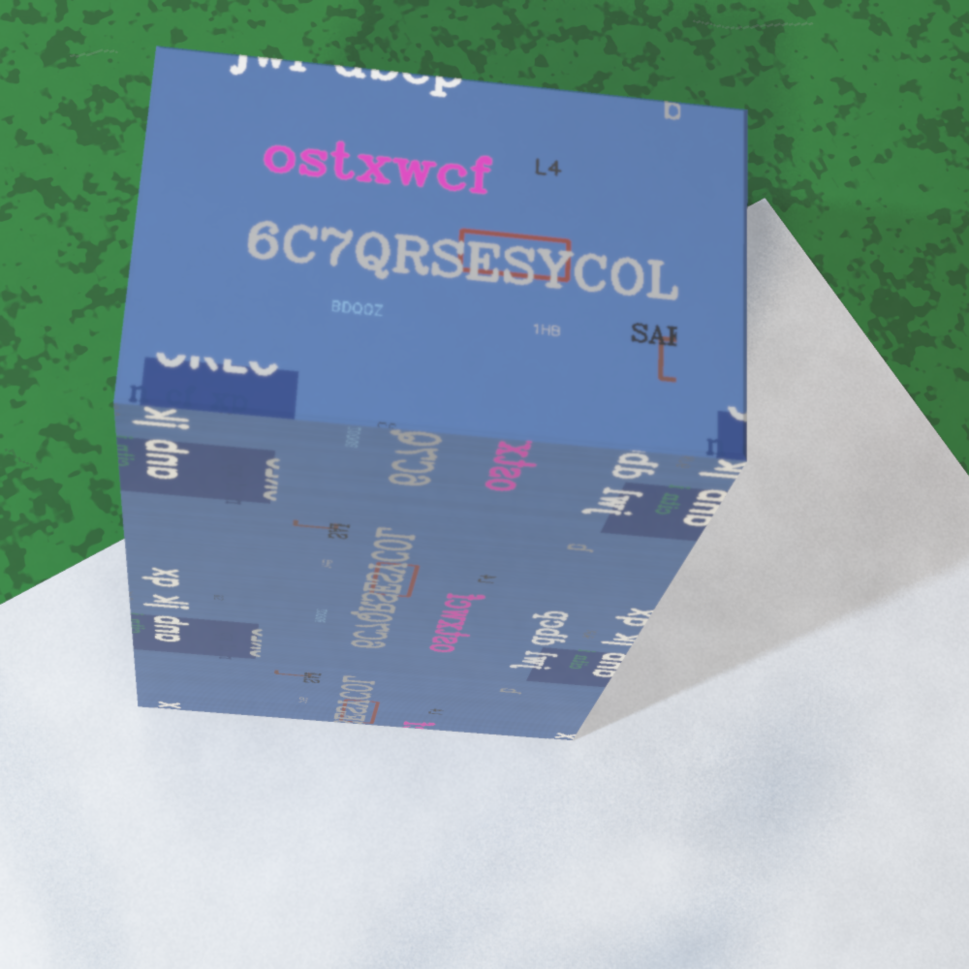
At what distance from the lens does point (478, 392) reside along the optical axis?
0.32 metres

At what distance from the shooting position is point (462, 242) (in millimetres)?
332

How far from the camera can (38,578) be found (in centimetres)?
47.4

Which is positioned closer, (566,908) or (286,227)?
(286,227)

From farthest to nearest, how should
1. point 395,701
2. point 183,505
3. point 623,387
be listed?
point 395,701, point 183,505, point 623,387

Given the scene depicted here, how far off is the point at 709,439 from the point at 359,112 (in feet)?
0.24

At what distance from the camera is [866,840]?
47.4cm

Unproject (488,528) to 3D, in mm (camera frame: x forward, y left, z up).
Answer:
(356, -1, -7)

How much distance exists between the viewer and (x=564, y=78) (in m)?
0.54

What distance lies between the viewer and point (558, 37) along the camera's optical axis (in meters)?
0.54

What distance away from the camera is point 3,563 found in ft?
1.55

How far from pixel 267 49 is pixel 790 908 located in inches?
9.34

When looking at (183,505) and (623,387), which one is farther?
(183,505)

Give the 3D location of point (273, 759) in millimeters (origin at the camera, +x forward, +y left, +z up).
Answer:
(465, 45, -58)

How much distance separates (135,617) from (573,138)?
13.0cm

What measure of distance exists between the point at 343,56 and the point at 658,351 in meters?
0.23

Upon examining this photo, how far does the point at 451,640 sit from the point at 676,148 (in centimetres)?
11.3

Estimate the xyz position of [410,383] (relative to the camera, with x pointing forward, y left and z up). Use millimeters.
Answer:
(322, 11, 15)

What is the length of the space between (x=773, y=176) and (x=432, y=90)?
209mm

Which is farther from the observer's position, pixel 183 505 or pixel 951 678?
pixel 951 678

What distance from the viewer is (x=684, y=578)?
49.1 cm

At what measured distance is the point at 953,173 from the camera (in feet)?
1.77

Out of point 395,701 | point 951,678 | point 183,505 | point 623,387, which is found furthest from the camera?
point 951,678
